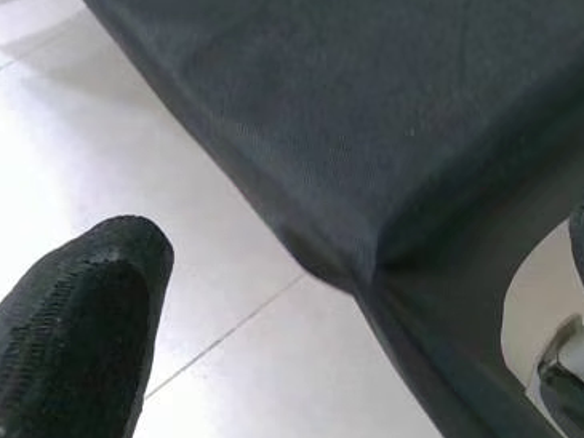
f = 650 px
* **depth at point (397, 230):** 0.182 m
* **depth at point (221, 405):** 0.916 m
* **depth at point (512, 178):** 0.188 m
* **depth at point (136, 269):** 0.089 m
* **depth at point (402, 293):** 0.193 m
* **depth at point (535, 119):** 0.183 m
